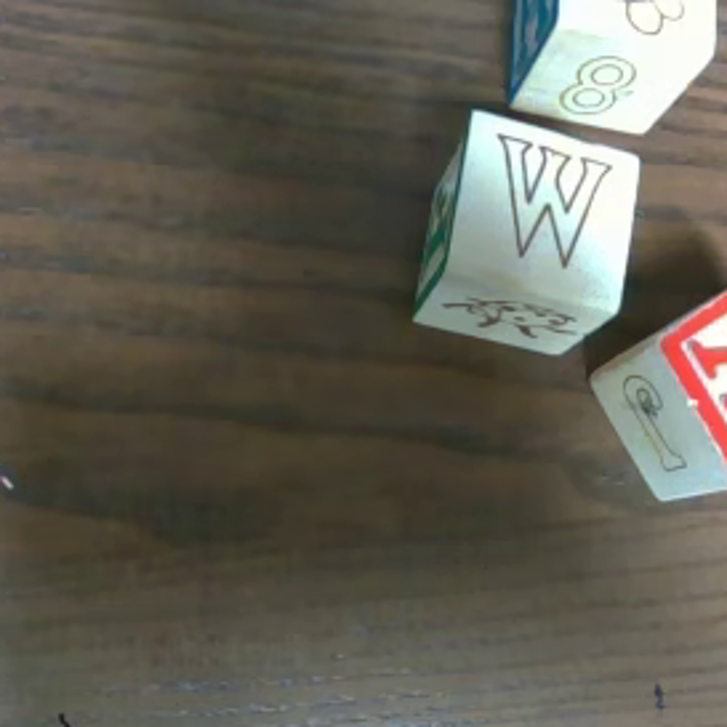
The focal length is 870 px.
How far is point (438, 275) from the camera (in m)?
0.14
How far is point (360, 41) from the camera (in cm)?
17.3
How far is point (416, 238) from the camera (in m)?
0.17
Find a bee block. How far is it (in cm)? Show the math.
Pixel: (611, 51)
Opposite edges: (509, 63), (707, 63)
Span in pixels = 707 − 509 = 198 px
Actual span ≈ 3.8 cm
Depth = focal length × actual span ÷ span in pixels = 870 × 3.8 ÷ 198 = 16.7 cm
